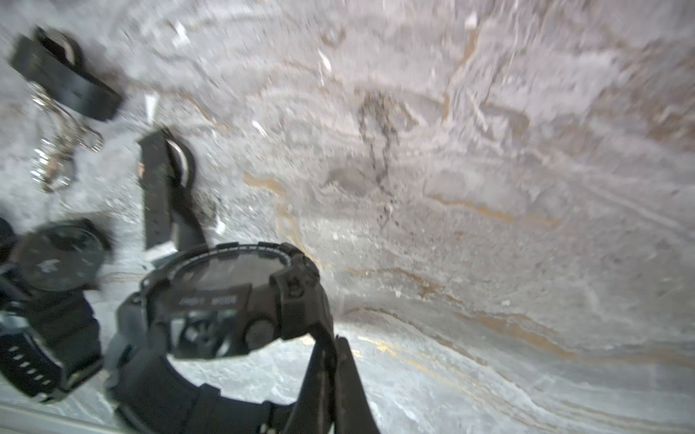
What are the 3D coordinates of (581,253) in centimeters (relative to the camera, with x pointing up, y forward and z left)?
(-1.8, 12.1, -12.4)

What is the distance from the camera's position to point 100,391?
185mm

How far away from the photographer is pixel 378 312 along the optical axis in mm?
142

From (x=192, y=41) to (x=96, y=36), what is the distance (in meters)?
0.081

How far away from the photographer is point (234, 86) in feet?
0.508

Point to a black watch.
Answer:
[234,292]

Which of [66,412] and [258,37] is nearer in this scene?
[258,37]

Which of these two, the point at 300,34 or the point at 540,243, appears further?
the point at 300,34

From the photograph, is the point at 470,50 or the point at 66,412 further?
the point at 66,412

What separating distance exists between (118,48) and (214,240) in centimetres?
14.6

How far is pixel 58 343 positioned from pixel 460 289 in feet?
0.817

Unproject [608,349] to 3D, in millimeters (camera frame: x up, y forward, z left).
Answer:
(-63, 120, -137)

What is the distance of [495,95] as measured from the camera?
0.126m

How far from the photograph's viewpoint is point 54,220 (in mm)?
189

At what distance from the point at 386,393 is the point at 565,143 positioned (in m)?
0.158

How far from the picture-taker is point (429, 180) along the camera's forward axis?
0.134 metres

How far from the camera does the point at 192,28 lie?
159mm

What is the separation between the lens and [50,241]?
0.150 metres
